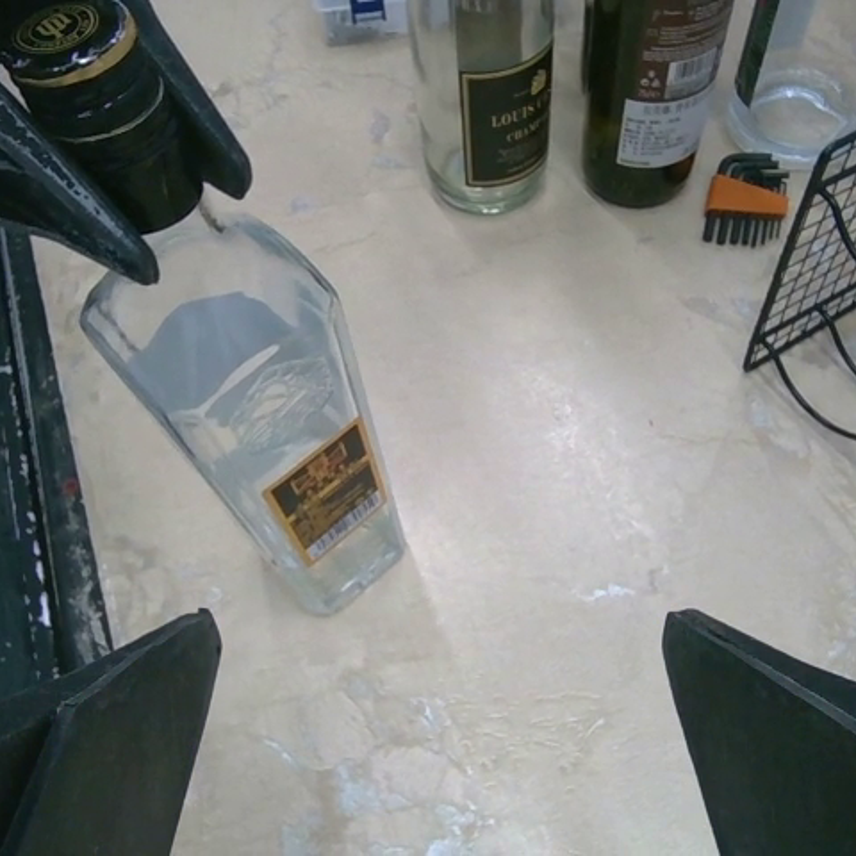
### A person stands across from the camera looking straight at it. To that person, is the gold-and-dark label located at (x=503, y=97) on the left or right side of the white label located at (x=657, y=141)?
right

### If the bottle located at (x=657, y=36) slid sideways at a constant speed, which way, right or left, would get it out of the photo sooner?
right

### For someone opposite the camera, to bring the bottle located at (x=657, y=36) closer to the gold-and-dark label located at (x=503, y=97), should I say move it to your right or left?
right

